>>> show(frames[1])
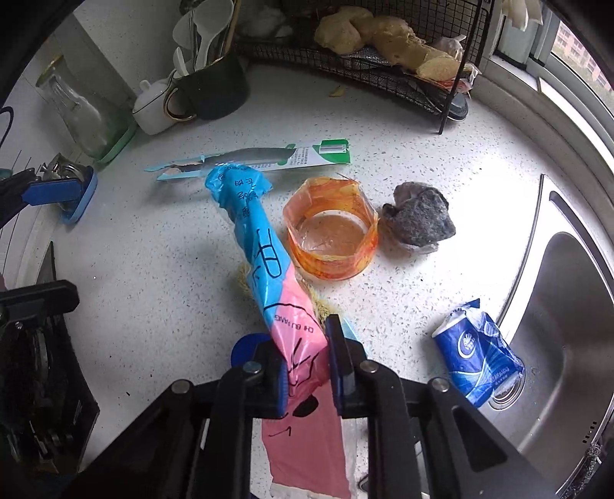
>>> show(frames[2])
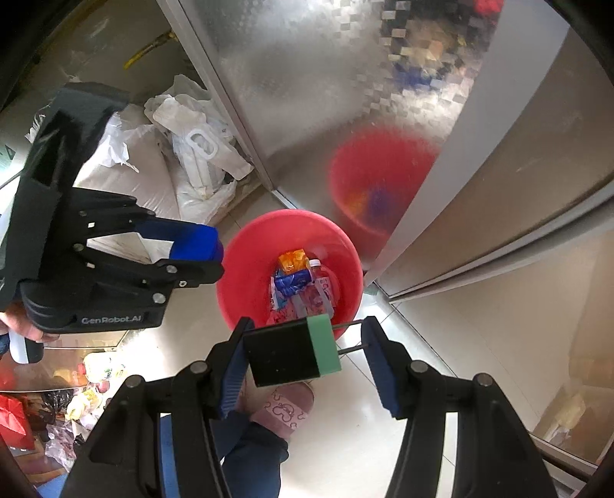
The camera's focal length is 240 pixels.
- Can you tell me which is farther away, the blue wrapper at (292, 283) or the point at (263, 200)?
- The point at (263, 200)
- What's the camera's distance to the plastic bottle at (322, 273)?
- 18.7 inches
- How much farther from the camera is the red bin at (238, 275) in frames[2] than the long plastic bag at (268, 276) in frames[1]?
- 10.9 inches
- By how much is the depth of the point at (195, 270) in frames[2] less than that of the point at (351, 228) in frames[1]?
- 2.2 inches
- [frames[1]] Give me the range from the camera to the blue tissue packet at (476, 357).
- 4.9 inches
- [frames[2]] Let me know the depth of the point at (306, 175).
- 11.8 inches
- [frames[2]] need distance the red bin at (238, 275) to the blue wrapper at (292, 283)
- 4.7 inches
